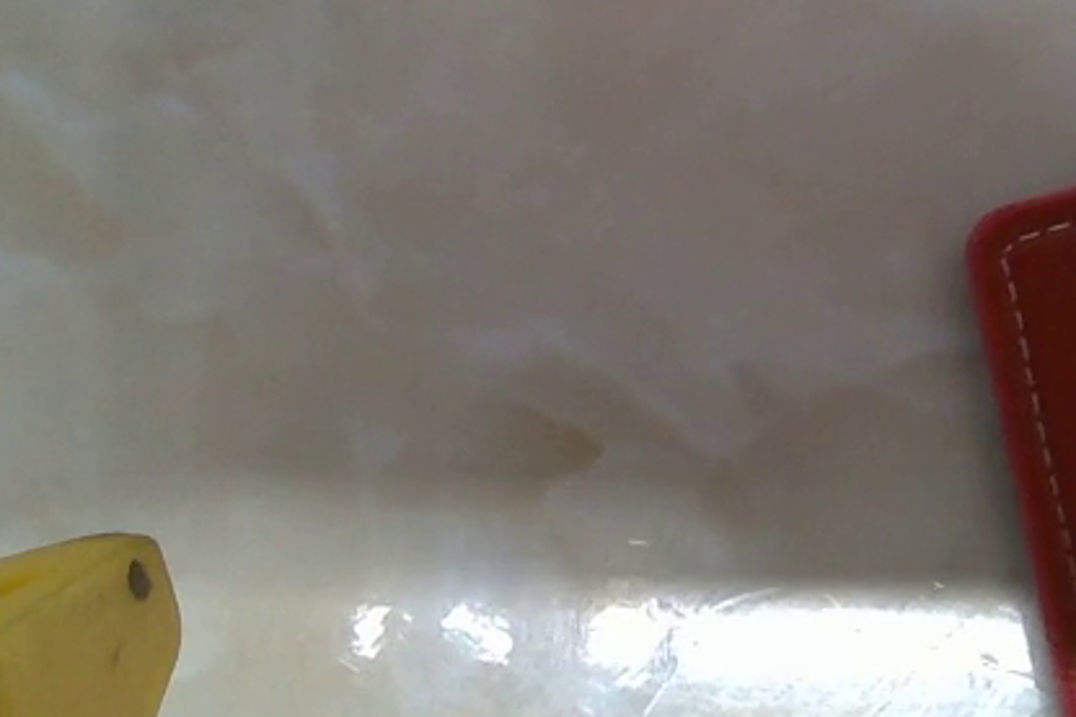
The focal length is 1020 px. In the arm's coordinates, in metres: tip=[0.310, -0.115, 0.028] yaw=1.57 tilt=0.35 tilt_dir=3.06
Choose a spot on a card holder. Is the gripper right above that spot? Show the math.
Card holder: pixel (1064, 449)
Spot straight below the gripper: (675, 524)
Error right in the picture ≈ 0.039 m
Error up in the picture ≈ 0.011 m
Picture right, in the arm's axes = (cos(yaw), sin(yaw)) = (cos(1.57), sin(1.57)) = (0.001, 1.000)
Picture up, in the arm's axes = (-sin(yaw), cos(yaw)) = (-1.000, 0.001)
Move = error right × picture right + error up × picture up = 0.039 × (0.001, 1.000) + 0.011 × (-1.000, 0.001) = (-0.011, 0.039) m
Target = tip + move = (0.310, -0.115) + (-0.011, 0.039) = (0.299, -0.076) m
Length of the move = √((-0.011)² + 0.039²) = 0.041 m
Lined up (within 0.02 m)? 0.041 ≥ 0.02, so no
